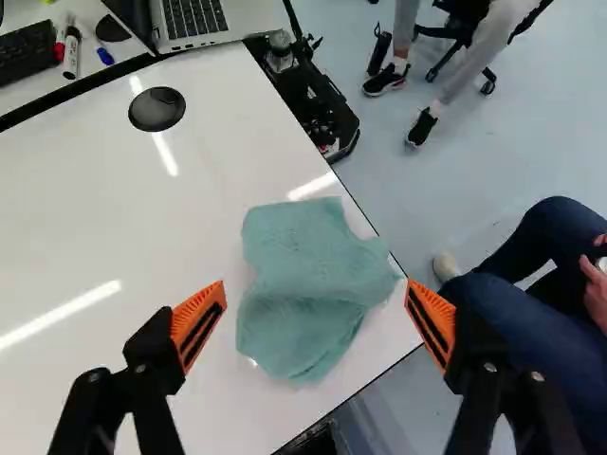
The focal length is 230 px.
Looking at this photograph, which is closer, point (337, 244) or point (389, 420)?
point (337, 244)

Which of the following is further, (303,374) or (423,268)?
(423,268)

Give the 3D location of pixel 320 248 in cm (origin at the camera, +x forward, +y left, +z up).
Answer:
(25.6, -0.9, -1.5)

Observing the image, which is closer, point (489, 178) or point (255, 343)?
point (255, 343)

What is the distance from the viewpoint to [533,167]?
1.30 m

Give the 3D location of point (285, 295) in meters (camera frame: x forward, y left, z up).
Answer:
(0.229, 0.026, -0.060)

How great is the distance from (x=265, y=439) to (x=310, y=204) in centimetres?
27.9

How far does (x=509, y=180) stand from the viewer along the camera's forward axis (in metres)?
1.27

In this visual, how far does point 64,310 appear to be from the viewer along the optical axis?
0.908ft

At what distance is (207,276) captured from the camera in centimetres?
29.8

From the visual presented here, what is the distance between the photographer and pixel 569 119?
4.665 feet

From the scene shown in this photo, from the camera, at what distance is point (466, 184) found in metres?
1.25

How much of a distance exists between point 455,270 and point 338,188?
0.97 m

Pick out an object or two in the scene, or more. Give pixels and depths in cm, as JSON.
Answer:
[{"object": "white tabletop", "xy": [115, 227], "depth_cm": 30.8}]

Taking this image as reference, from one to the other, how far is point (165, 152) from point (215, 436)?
1.255 feet

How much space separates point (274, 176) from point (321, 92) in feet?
3.31

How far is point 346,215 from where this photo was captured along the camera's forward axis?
0.33 metres

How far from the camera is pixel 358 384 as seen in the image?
272 mm
